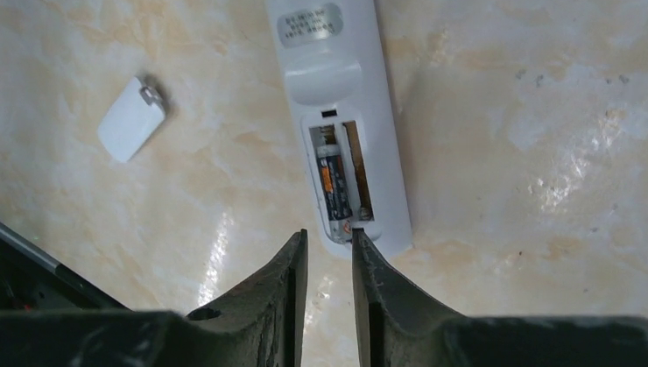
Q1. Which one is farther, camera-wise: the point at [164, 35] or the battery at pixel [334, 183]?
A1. the point at [164, 35]

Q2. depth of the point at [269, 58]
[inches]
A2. 7.1 in

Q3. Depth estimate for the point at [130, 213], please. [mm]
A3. 255 mm

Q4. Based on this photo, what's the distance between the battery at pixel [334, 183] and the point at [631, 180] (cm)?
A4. 11.9 cm

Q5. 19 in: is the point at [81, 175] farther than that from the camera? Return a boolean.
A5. false

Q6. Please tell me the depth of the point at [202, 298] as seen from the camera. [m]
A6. 0.258 m

